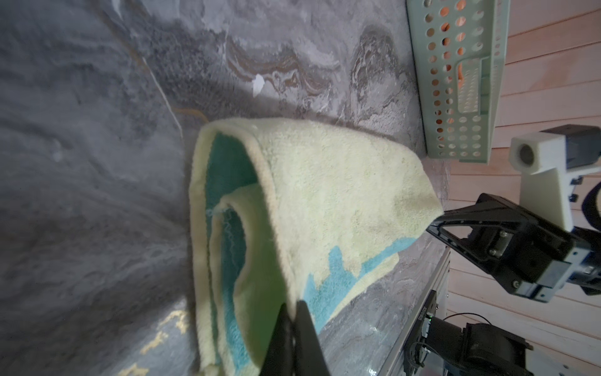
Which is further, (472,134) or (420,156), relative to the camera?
(420,156)

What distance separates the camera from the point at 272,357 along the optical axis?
65mm

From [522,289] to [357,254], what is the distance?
0.577 ft

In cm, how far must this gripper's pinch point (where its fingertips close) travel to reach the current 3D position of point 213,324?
4.4

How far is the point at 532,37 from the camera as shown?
473 millimetres

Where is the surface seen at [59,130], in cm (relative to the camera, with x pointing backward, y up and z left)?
(-6.8, 1.9, 7.6)

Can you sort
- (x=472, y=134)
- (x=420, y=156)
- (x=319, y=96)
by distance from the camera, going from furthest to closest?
(x=420, y=156) > (x=472, y=134) > (x=319, y=96)

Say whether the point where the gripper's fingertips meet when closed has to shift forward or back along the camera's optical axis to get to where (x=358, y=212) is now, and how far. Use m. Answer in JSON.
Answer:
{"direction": "forward", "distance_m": 0.087}

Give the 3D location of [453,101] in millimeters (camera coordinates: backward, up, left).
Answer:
(-292, 119, -221)

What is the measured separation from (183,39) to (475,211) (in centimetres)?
29.8

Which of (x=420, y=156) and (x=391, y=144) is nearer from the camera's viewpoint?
(x=391, y=144)

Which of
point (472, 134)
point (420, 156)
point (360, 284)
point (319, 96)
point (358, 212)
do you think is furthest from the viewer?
point (420, 156)

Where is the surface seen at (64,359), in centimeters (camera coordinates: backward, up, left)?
(-7.3, -5.4, 8.0)

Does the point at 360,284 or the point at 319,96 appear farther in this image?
the point at 360,284

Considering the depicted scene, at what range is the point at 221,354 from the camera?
0.11 meters

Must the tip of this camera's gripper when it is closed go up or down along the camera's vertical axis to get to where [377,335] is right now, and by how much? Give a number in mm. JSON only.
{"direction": "down", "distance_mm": 125}

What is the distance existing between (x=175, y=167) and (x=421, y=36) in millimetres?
323

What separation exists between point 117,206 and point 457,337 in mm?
551

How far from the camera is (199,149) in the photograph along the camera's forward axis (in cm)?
9.7

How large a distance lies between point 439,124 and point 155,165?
0.38 metres

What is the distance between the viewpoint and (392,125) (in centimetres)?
25.7

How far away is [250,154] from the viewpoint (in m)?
0.09

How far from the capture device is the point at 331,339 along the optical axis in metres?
0.20

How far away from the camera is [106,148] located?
0.08 metres

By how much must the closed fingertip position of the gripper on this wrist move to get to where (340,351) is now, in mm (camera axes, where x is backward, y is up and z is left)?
(-117, -97, -47)

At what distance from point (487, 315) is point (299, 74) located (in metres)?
0.87

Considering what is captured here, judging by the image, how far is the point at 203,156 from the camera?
0.322 ft
